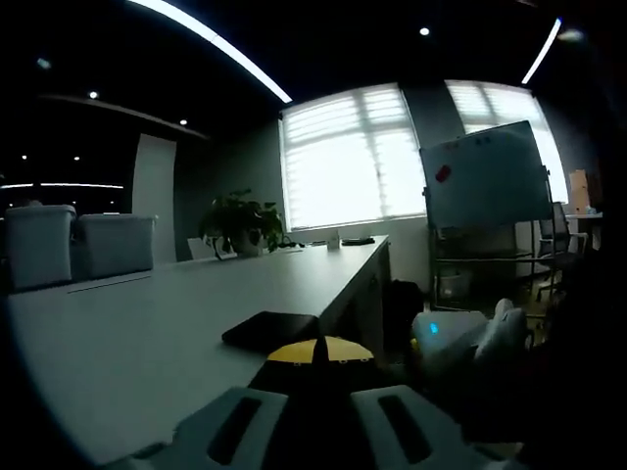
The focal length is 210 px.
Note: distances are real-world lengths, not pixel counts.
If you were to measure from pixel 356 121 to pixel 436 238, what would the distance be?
1745 millimetres

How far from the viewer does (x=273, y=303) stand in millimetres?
205

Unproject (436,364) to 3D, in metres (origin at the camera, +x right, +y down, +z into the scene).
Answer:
(0.061, 0.066, 0.081)

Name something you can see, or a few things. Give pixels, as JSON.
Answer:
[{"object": "grey tabletop", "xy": [147, 323]}]

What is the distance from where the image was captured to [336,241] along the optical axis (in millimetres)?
846

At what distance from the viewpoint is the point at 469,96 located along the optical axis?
1652 millimetres

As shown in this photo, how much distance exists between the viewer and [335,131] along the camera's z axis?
2.363m

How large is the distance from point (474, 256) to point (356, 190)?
1.456m

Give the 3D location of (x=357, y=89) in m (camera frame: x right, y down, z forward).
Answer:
(0.496, -1.984, 2.212)

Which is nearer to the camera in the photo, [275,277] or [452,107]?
[275,277]

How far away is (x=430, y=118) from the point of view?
1906mm

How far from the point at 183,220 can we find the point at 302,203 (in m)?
2.584

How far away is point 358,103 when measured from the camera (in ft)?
7.355

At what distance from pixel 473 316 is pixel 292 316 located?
0.129 meters

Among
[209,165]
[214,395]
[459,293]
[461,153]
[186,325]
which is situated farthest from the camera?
[209,165]

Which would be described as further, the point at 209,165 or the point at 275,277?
the point at 209,165

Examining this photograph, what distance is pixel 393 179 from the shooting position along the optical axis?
2135mm

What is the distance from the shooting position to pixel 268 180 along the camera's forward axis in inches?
105.97
